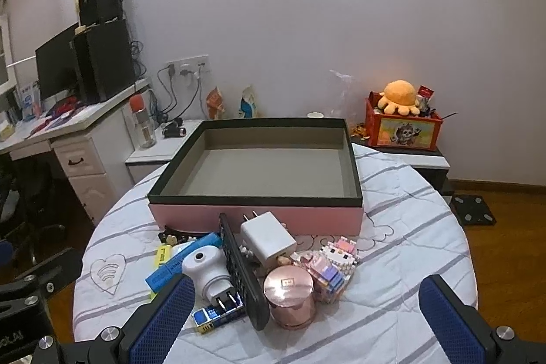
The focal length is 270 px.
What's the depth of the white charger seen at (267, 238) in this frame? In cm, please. Approximately 27.3 cm.
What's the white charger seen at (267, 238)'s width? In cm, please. Close to 4.4 cm.
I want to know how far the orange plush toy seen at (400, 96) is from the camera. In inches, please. Estimated at 40.7 in.
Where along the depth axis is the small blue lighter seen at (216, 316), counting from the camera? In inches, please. Roughly 9.5 in.
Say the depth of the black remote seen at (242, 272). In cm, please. I'd say 23.7 cm.
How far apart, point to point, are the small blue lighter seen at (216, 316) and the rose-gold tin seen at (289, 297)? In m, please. ~0.083 m
